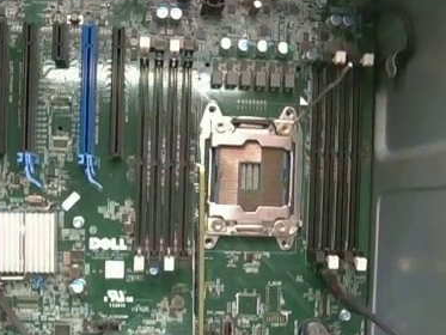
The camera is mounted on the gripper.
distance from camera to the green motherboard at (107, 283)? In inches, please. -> 12.7 inches
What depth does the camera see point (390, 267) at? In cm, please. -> 33.1 centimetres
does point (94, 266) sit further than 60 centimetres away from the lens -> no
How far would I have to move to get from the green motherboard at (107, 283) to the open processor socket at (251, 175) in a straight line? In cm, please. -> 12.9 centimetres
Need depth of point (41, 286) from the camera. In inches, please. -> 12.4 inches
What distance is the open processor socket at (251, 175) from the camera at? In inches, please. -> 13.6 inches
